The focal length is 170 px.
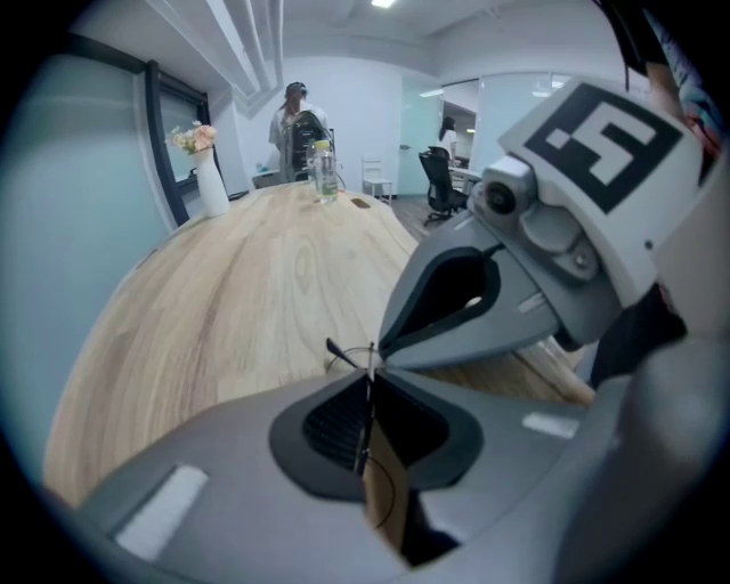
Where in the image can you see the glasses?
[368,414]

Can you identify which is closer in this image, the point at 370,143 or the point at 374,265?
the point at 374,265

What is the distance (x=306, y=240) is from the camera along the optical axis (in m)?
0.29

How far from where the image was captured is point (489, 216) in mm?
81

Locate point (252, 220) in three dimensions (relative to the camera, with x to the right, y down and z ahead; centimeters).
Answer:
(-30.7, -17.4, 39.5)

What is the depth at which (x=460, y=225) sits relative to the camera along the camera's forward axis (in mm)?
103

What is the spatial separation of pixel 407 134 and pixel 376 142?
25.49 inches

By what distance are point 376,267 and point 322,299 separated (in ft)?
0.28

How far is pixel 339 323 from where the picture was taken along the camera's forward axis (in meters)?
0.16

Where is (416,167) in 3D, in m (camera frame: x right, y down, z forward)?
(0.984, -2.375, 2.982)

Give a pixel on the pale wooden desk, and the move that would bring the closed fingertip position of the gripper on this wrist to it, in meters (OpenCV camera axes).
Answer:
[261, 286], offset (-0.140, -0.052, 0.086)

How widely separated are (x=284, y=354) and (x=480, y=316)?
0.14 metres

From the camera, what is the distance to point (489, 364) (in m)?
0.12

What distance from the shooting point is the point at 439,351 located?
0.285 feet

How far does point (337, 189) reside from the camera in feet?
1.59

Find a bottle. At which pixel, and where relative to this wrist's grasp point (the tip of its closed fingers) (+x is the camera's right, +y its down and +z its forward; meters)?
(325, 172), offset (-0.127, -0.373, 0.320)

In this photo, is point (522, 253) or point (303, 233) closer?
point (522, 253)

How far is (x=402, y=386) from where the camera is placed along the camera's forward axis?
79 millimetres

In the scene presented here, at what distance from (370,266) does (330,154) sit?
15.72 inches

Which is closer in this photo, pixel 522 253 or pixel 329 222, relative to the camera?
pixel 522 253
